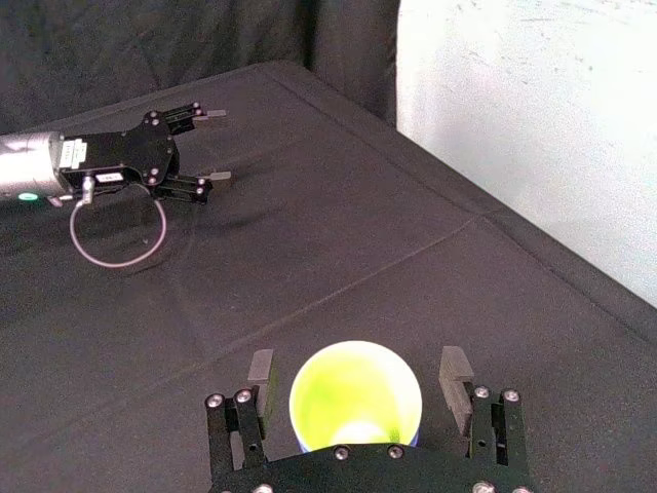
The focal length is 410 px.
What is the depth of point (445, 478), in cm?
11.5
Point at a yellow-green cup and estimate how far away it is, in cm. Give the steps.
Location: (354, 394)
Edge pixels: (290, 398), (419, 390)
Size in the image = √((419 − 290)² + (398 − 390)²) = 129 px
Physical size ≈ 6.8 cm
Depth = focal length × physical size ÷ size in the image = 410 × 6.8 ÷ 129 = 21.6 cm
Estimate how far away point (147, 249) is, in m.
0.440
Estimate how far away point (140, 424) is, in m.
0.302
